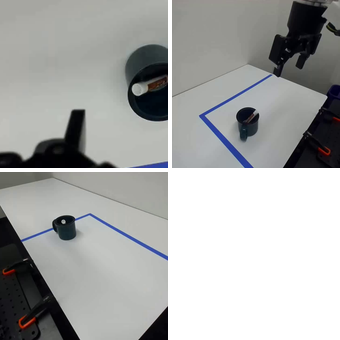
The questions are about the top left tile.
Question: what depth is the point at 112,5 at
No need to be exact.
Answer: 49 cm.

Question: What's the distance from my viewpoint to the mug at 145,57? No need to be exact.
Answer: 46 cm.

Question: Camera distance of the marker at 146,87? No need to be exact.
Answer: 44 cm.

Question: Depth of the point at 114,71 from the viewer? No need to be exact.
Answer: 54 cm.

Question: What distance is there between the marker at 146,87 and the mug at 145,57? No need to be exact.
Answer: 5 cm.

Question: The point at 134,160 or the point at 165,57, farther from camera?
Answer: The point at 134,160.

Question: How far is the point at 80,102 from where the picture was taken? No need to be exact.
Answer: 58 cm.

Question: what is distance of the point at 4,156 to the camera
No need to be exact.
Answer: 11 cm.

